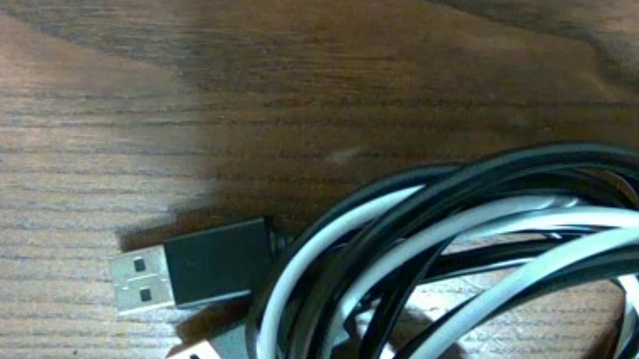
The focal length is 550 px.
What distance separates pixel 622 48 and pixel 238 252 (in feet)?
0.28

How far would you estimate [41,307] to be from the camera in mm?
122

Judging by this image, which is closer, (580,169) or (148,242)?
(580,169)

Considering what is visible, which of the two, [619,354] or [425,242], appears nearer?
[425,242]

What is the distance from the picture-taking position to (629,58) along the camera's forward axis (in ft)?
0.34

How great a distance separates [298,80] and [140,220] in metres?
0.04

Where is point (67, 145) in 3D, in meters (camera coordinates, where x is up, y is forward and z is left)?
(0.006, 0.112, 0.048)

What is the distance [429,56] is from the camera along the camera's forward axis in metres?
0.10

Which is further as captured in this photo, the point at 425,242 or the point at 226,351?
the point at 226,351

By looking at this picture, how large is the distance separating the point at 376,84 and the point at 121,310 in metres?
0.07

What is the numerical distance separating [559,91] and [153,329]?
99 mm

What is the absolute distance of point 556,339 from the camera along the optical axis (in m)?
0.12

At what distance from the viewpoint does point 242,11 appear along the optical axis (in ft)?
0.34

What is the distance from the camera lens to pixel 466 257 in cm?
9.8

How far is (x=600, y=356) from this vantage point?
0.12m

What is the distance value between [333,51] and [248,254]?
4.3 cm

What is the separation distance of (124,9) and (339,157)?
0.154 ft

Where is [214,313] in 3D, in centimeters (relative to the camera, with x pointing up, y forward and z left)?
(-2.9, 12.2, 2.2)

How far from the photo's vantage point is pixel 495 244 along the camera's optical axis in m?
0.10

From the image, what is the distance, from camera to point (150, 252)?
11.7 centimetres

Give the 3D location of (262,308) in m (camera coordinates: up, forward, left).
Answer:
(-0.025, 0.105, 0.011)
